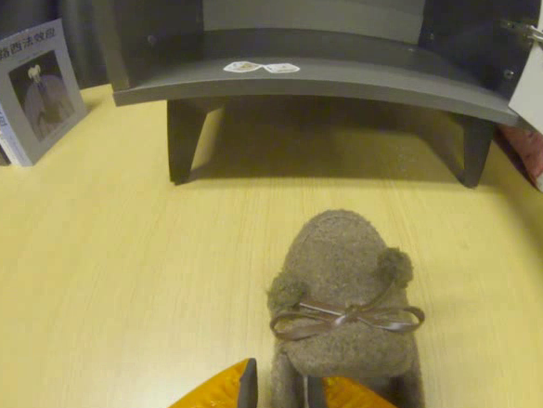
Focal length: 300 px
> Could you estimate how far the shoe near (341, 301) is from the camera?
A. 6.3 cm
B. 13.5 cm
A
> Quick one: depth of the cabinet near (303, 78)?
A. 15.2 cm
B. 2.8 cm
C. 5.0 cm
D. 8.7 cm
D
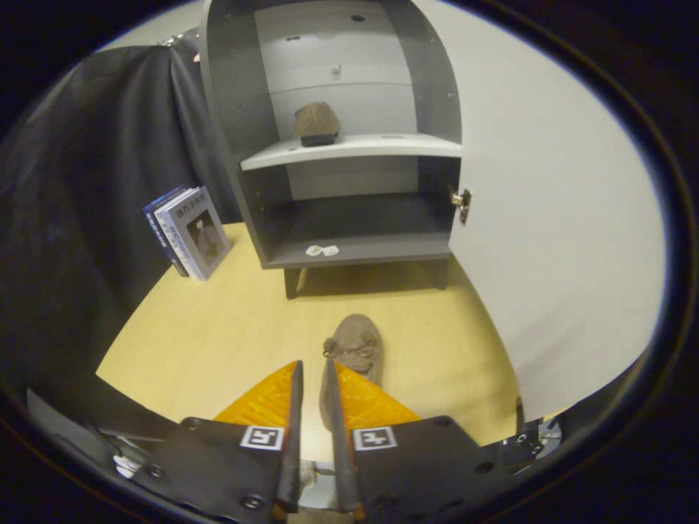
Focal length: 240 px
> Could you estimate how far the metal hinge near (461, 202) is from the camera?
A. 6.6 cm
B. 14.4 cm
B
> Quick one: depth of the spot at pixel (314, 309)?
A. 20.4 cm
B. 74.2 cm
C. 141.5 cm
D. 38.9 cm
A
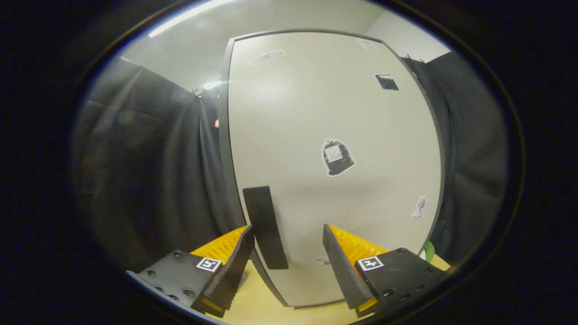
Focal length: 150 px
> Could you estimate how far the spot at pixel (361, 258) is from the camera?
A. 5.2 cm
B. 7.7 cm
B
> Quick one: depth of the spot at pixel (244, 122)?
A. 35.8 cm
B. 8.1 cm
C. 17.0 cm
C
